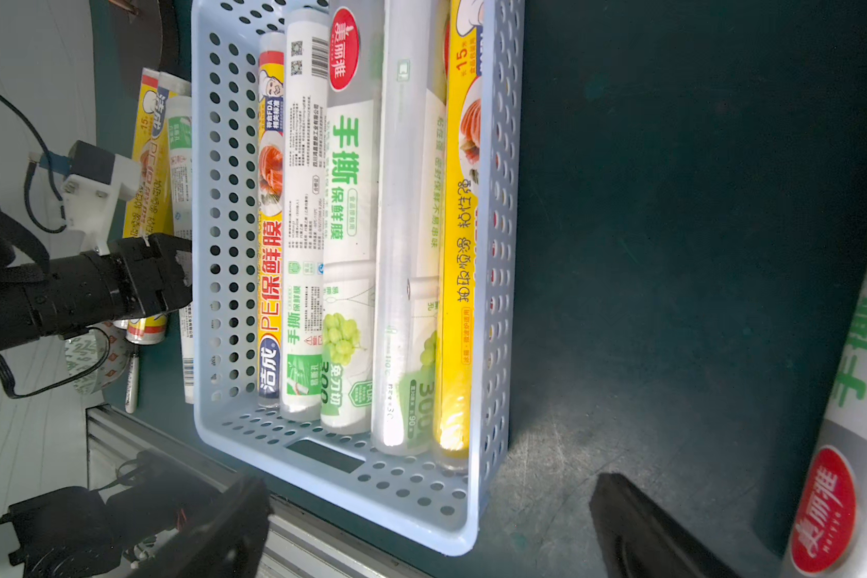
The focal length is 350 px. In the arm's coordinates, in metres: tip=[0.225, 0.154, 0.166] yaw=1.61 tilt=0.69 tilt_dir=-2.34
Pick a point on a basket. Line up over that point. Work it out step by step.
Basket: pixel (429, 504)
Where the gripper would land: (538, 389)
Gap right in the image: about -0.045 m
Gap up in the image: about -0.053 m
Image right, in the arm's axes = (cos(yaw), sin(yaw)) = (cos(1.61), sin(1.61)) = (-0.039, 0.999)
Image up, in the arm's axes = (-sin(yaw), cos(yaw)) = (-0.999, -0.039)
Move = gap right * image right + gap up * image up = -0.045 * (-0.039, 0.999) + (-0.053) * (-0.999, -0.039) = (0.055, -0.043) m
Goal = tip + move = (0.225, 0.154) + (0.055, -0.043) = (0.280, 0.111) m
Length of the move = sqrt(0.055^2 + (-0.043)^2) = 0.070 m
Lined up already (within 0.02 m)? 0.070 >= 0.02, so no
